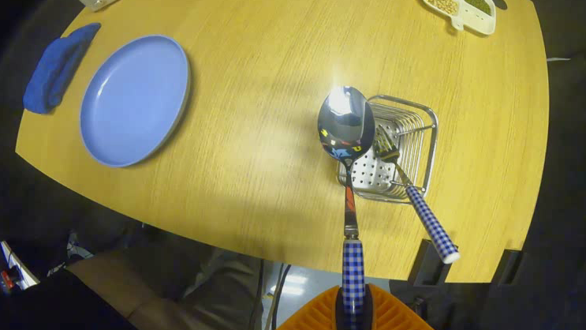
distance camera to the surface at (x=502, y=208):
11.3 inches.
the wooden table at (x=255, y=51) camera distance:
12.4 inches.
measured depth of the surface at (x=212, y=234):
12.3 inches.
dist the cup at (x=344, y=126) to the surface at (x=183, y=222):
Not in frame.
